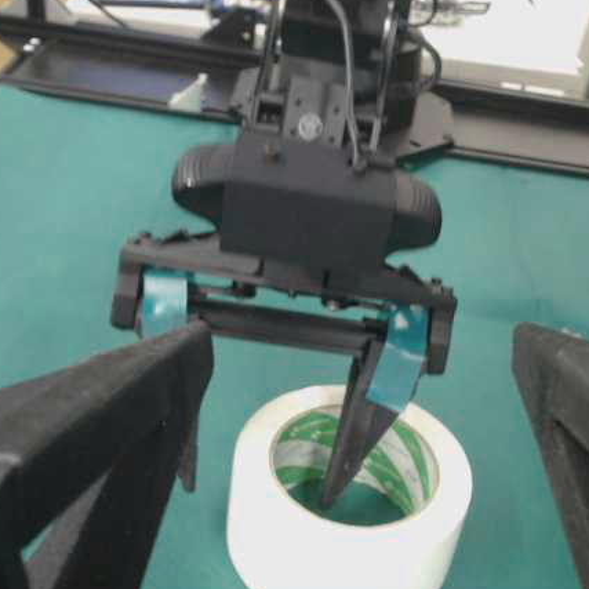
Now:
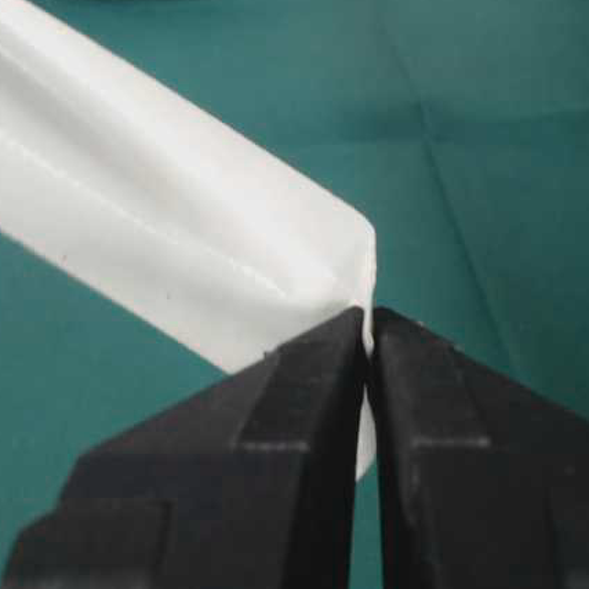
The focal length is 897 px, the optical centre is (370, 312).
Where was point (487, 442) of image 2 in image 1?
on the gripper
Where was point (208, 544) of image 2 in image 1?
on the gripper
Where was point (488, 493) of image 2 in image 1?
on the gripper
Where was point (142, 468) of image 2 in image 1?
on the gripper
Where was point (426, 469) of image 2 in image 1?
on the gripper
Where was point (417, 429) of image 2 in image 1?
on the gripper
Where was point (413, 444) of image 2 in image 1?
on the gripper
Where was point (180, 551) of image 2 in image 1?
on the gripper
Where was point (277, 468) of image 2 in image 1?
on the gripper
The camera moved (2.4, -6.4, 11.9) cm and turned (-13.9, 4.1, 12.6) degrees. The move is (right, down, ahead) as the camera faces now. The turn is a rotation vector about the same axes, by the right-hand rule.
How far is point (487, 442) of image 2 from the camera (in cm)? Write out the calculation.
In image 1: it moves with the camera, so can't triangulate
Estimated depth ≈ 9.4 cm
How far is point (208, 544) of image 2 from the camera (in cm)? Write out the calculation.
In image 1: it moves with the camera, so can't triangulate
Estimated depth ≈ 7.8 cm
